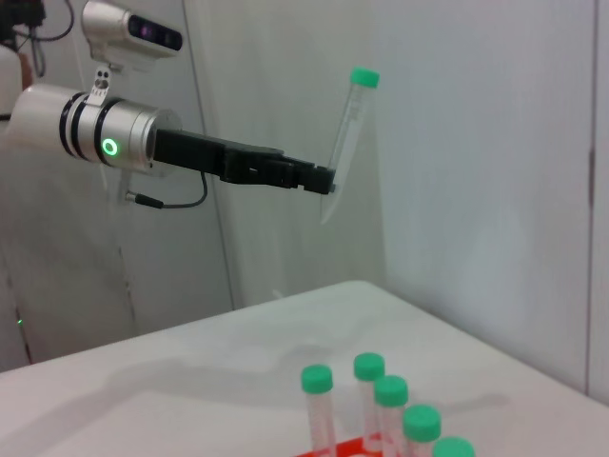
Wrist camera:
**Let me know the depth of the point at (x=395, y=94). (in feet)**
2.6

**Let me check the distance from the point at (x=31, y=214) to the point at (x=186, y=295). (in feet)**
1.7

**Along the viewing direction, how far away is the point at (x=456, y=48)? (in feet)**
2.2

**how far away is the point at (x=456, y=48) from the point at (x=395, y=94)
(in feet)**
0.5

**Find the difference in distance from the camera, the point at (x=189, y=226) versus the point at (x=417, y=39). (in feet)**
3.7

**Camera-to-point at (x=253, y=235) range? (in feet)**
5.4

